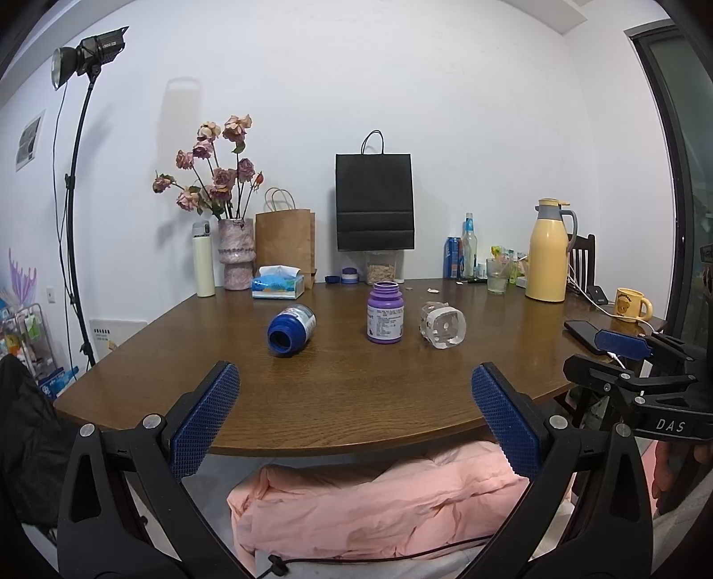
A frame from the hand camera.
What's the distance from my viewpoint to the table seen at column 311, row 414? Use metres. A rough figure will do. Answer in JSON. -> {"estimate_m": 0.28}
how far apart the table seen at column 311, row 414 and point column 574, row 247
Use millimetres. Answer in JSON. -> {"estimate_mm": 1413}
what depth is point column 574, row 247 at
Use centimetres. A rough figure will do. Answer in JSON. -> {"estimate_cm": 104}
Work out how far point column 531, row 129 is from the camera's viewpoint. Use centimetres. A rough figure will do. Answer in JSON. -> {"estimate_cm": 100}
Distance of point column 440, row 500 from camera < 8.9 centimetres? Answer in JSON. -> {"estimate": false}
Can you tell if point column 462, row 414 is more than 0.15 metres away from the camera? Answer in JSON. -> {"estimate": true}
